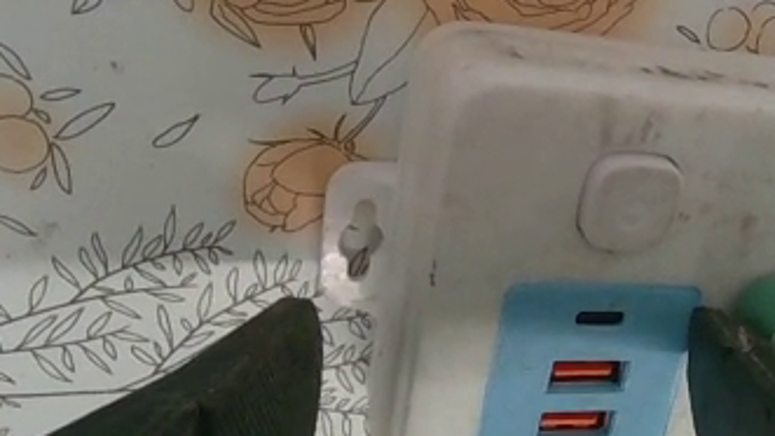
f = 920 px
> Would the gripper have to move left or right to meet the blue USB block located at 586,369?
Easy: right.
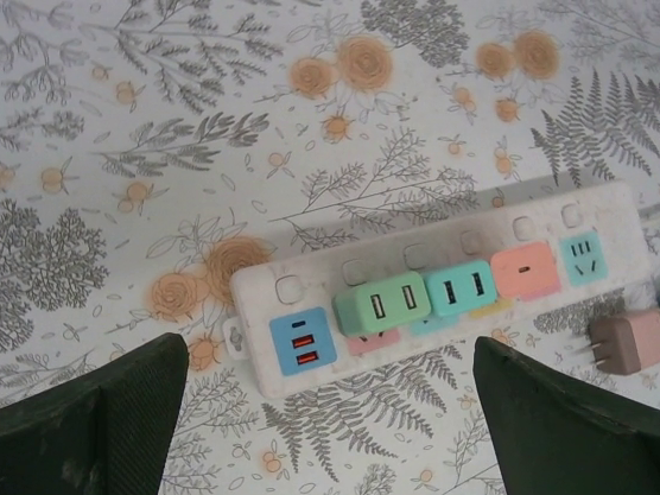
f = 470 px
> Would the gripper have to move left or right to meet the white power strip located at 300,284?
Easy: left.
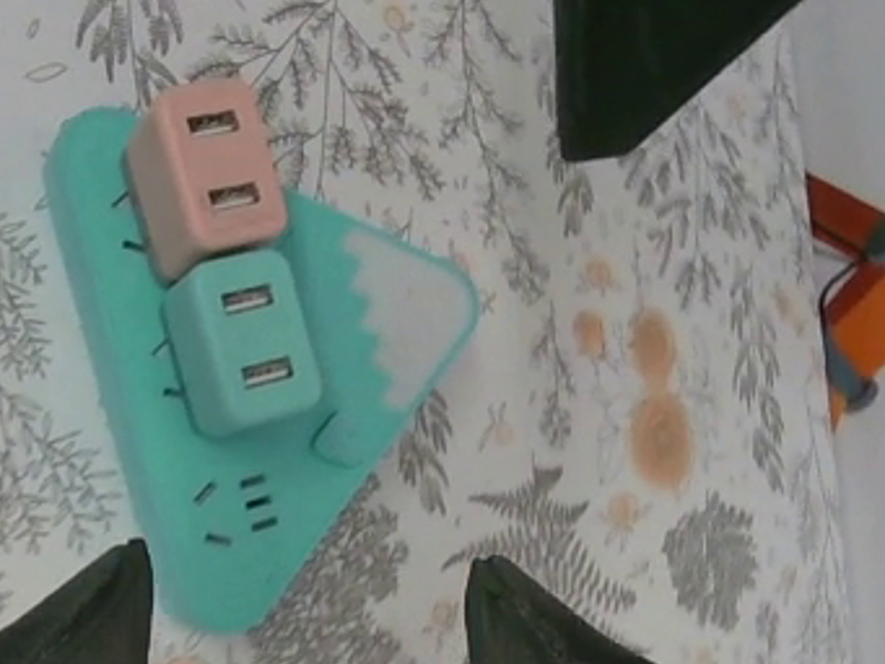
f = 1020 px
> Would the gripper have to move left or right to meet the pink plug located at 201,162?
Easy: left.
